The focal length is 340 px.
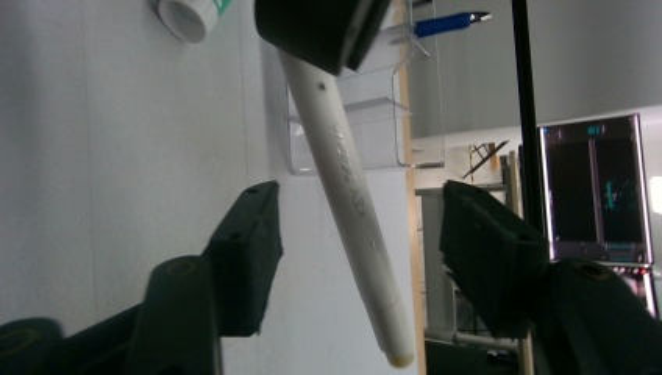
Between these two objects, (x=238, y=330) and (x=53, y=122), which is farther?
(x=53, y=122)

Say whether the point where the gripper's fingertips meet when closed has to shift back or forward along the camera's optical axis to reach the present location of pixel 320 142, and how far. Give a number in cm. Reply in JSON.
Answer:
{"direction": "back", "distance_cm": 2.3}

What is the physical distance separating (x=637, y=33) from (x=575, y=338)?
1830mm

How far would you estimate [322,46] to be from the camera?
2.90 inches

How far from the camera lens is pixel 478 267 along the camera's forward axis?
0.076 metres

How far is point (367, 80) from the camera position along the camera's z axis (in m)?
0.219

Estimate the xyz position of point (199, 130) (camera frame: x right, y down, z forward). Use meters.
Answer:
(-0.073, -0.032, 0.189)

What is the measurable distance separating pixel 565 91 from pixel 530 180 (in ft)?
2.342

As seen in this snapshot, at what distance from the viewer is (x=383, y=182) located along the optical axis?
1.340 feet

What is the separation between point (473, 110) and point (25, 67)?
69.76 inches

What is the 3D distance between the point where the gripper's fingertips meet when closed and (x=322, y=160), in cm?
2.8

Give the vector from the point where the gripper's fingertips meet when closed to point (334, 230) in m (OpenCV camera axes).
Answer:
(-0.005, 0.033, 0.194)

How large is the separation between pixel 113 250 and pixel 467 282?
0.144 m

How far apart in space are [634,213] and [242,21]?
5.281 ft

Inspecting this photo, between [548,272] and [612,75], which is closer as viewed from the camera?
[548,272]

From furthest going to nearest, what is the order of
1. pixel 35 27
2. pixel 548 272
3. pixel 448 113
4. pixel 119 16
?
pixel 448 113
pixel 119 16
pixel 35 27
pixel 548 272

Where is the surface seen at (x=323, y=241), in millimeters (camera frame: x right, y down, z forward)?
(-6, 47, 290)

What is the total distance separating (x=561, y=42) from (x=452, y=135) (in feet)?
1.929

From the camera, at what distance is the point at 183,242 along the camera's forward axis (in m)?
0.177

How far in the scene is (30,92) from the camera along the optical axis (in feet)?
0.415

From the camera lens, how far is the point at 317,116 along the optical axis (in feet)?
0.286

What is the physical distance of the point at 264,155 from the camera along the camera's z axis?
0.233m

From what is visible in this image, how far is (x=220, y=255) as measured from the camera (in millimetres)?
70

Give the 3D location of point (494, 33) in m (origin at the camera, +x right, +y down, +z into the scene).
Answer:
(0.789, -0.739, 1.625)

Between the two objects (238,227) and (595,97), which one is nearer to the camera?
(238,227)

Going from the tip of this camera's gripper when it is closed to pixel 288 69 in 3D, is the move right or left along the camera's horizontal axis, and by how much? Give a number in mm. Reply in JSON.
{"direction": "left", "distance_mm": 20}

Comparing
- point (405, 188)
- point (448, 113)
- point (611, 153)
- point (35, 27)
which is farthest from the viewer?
point (448, 113)
